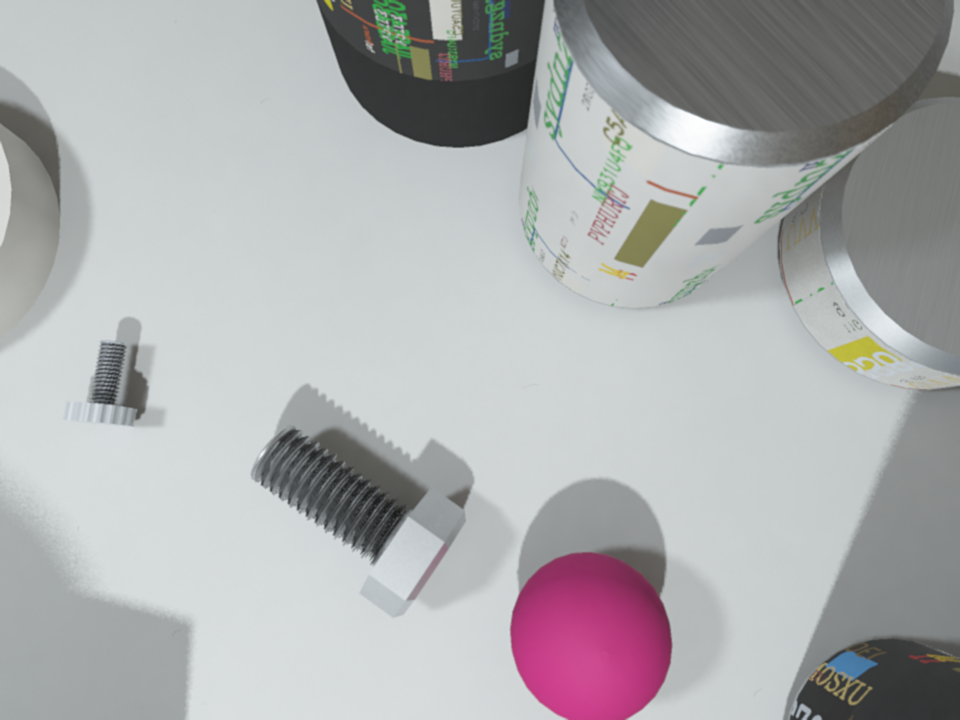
Measured from the camera, the can at 702,127 is 0.115 meters away.
The distance between the lens and the bolt at 362,516 is 0.189 meters.
Looking through the camera, the ball at 591,638 is about 0.163 meters away.
